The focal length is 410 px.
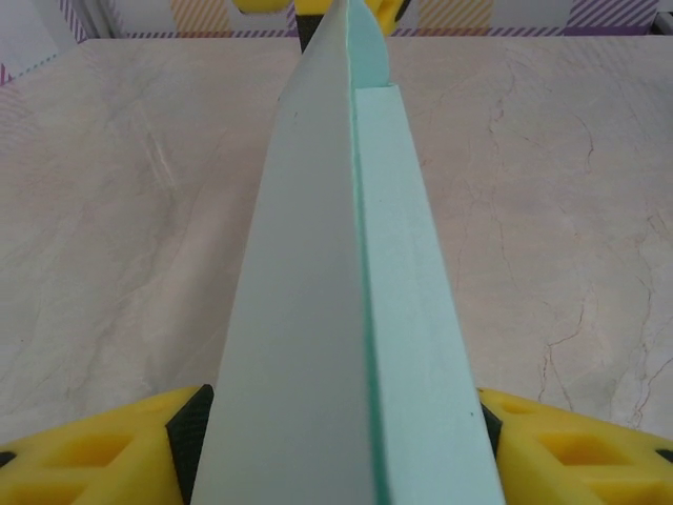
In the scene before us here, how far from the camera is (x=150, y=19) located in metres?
0.608

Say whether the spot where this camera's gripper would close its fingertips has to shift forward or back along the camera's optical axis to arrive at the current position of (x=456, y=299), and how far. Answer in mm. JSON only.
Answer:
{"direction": "forward", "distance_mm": 107}

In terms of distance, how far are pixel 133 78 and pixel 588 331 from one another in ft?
1.585

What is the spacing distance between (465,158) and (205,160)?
0.623ft

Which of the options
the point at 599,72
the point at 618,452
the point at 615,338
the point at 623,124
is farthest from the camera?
the point at 599,72

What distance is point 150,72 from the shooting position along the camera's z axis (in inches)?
18.05

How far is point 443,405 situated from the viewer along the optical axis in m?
0.062

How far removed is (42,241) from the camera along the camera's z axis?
0.849 feet

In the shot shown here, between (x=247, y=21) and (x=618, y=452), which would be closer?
(x=618, y=452)

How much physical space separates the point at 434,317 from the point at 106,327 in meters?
0.188

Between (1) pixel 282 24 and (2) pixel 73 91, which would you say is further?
(1) pixel 282 24

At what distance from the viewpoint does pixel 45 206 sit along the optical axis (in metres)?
0.286

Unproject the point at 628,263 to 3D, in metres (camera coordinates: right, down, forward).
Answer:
(0.151, 0.005, 0.207)

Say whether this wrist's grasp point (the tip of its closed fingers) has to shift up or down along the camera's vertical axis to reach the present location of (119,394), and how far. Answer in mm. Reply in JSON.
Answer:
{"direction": "down", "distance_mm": 26}

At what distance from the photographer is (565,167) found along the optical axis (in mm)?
269

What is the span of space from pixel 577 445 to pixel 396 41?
479 millimetres

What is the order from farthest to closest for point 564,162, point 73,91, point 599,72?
point 73,91 → point 599,72 → point 564,162

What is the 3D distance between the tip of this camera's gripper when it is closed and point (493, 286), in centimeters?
13.8

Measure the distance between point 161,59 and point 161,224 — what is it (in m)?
0.323

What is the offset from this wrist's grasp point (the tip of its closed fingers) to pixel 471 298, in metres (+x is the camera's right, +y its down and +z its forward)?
(0.068, -0.014, 0.107)

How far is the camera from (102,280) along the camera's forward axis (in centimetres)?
22.9

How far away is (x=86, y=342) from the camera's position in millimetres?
199

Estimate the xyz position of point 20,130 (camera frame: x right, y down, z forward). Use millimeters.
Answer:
(-286, -113, 377)

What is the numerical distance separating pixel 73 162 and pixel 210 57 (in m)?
0.226

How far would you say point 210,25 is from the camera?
1.945ft

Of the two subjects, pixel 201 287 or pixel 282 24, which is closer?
pixel 201 287

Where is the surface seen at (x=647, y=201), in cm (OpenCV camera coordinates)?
(18.5, -3.1, 23.9)
